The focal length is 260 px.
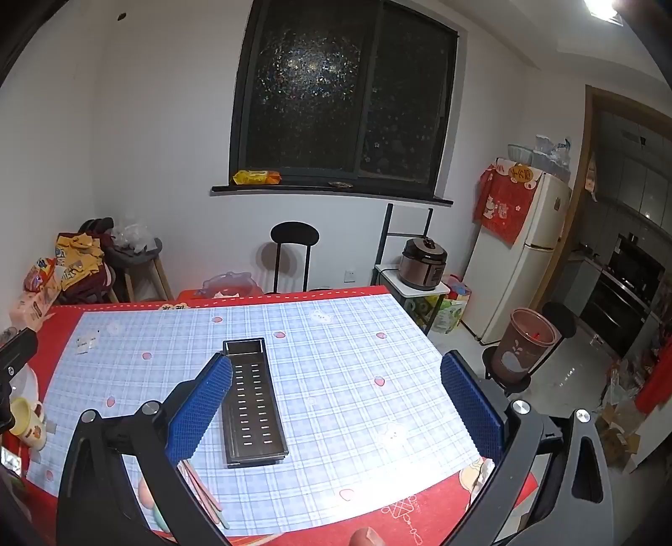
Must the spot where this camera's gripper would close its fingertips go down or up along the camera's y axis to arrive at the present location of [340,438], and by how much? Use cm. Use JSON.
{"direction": "down", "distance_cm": 25.7}

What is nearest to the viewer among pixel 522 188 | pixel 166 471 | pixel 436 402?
pixel 166 471

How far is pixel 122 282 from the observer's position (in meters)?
0.96

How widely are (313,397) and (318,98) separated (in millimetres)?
1454

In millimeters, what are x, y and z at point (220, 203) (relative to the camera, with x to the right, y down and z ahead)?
(-606, -406, 1246)

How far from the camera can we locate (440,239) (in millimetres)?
1859

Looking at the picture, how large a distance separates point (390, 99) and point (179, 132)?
1257mm

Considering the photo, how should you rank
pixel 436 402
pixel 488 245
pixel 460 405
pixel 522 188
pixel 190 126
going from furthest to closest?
pixel 488 245 → pixel 522 188 → pixel 190 126 → pixel 436 402 → pixel 460 405

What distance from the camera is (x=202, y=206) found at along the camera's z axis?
1.22m

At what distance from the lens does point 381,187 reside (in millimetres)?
1587

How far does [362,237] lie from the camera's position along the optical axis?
5.363ft

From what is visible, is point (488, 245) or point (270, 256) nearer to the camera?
point (270, 256)

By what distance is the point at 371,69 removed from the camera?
116.3 cm

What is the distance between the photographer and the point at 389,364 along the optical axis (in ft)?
1.95

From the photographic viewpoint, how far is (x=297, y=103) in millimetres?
1185

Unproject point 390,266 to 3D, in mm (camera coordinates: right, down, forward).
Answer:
(390, -88, 1766)

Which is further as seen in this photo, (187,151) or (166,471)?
(187,151)

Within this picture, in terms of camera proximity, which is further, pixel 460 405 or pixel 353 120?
pixel 353 120

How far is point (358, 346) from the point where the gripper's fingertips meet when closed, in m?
0.53

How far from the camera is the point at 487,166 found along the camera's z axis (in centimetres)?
162.3

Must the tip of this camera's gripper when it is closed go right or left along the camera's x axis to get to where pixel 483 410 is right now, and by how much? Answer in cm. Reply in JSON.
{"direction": "right", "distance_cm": 5.0}

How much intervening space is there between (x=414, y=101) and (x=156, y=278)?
1969mm

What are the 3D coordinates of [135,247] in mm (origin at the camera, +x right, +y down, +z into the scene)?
(-940, -153, 948)

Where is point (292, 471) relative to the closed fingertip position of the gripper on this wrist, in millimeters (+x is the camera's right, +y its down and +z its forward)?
(-71, 288, 216)

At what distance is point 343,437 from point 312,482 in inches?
4.35

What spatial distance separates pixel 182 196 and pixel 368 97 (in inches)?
47.56

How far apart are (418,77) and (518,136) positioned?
1045 millimetres
